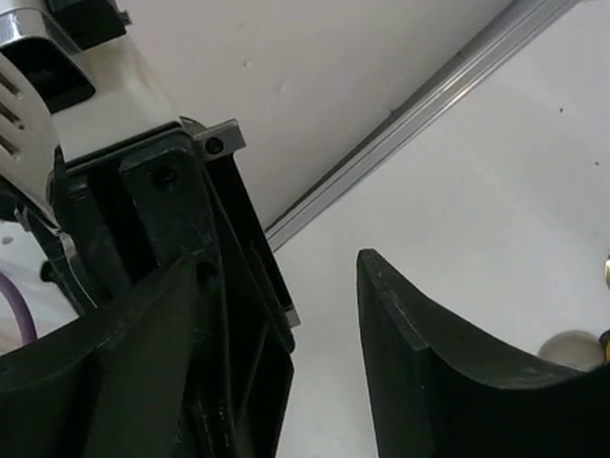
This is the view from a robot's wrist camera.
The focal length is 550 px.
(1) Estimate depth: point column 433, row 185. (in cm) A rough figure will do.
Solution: 61 centimetres.
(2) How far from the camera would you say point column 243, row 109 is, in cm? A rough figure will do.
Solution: Somewhere near 73 centimetres.
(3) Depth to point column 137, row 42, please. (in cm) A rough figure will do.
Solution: The camera is 63 centimetres from point column 137, row 42.
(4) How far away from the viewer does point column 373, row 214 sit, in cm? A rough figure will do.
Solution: Estimated at 65 centimetres.
